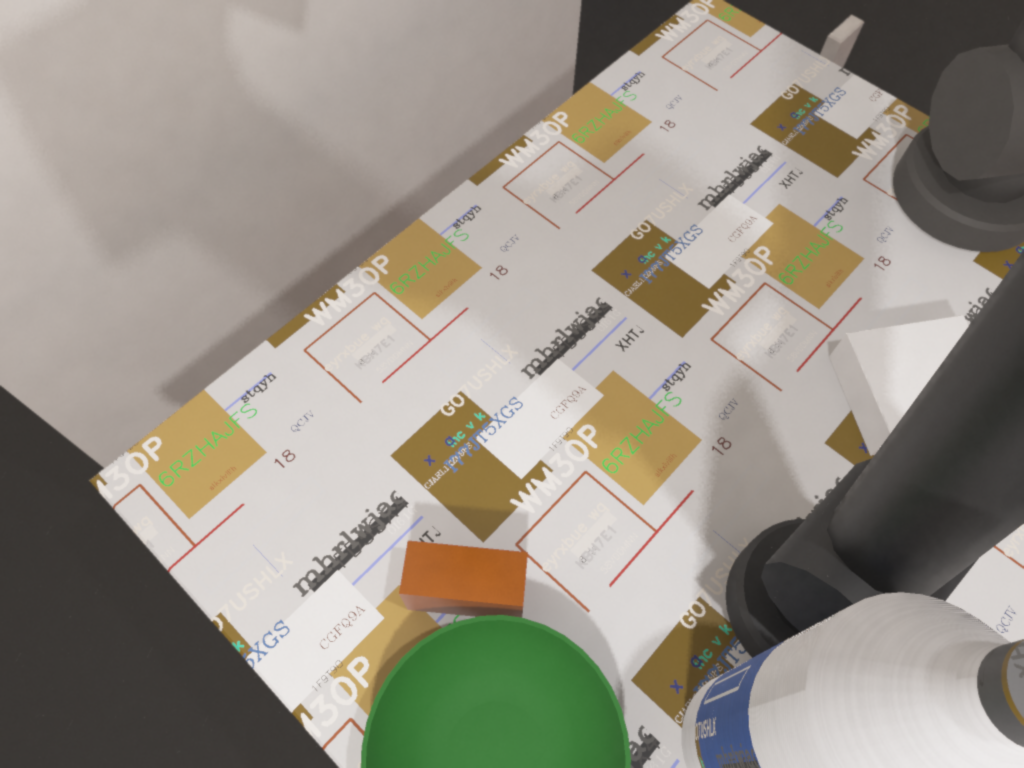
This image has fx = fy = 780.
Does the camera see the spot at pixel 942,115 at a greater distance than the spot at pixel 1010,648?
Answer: Yep
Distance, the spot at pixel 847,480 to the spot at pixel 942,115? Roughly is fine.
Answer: 37 cm
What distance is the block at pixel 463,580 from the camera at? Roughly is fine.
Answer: 49 cm
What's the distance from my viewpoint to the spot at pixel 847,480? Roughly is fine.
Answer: 44 cm
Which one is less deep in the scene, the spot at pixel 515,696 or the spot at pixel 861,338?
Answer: The spot at pixel 515,696
